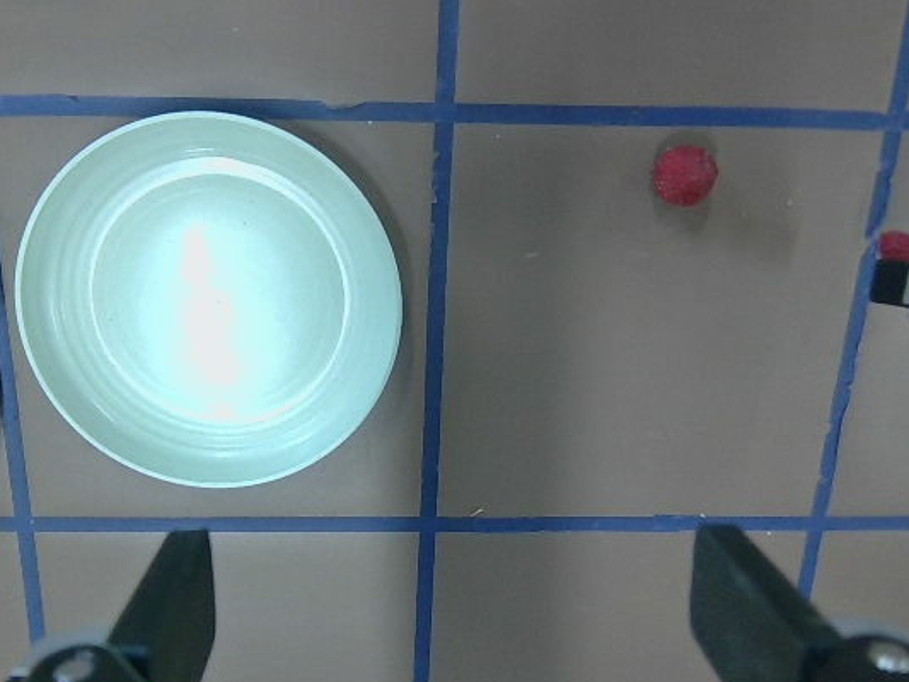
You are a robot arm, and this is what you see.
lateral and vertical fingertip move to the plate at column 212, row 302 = left: 11.5 cm, up: 0.8 cm
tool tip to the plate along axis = 27.1 cm
